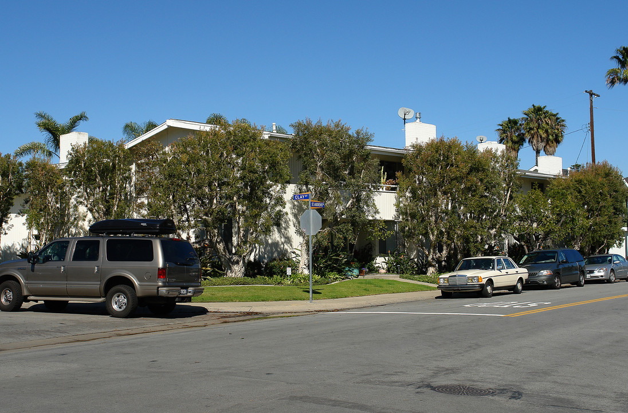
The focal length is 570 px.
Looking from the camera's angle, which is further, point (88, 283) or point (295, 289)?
point (295, 289)

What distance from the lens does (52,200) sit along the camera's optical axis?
25797mm

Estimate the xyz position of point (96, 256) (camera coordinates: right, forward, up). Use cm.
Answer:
(-531, 1389, -122)

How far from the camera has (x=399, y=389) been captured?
261 inches

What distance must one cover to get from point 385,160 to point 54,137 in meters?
20.7

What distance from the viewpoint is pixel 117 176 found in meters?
25.0

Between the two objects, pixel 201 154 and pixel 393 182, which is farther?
pixel 393 182

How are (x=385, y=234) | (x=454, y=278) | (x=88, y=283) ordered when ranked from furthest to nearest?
(x=385, y=234), (x=454, y=278), (x=88, y=283)

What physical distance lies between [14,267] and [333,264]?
46.5ft

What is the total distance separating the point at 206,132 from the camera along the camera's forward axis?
22297 mm

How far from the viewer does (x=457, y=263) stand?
96.1 ft

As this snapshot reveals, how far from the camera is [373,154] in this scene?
2880 centimetres

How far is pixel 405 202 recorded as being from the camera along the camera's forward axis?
27.6m

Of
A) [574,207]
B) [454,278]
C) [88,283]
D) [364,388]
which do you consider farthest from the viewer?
[574,207]

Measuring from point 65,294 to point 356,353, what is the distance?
8.41 m

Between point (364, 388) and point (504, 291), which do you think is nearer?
point (364, 388)

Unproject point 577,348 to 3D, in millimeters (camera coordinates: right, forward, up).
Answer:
(4438, 9562, -2385)

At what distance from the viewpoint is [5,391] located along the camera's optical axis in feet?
21.5

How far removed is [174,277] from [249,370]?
6.32 m

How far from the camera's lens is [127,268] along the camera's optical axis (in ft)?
44.4

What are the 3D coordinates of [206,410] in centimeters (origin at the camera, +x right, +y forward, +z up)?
(-108, 571, -205)

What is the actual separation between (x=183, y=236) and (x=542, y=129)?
1277 inches

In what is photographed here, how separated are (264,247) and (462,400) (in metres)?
19.6
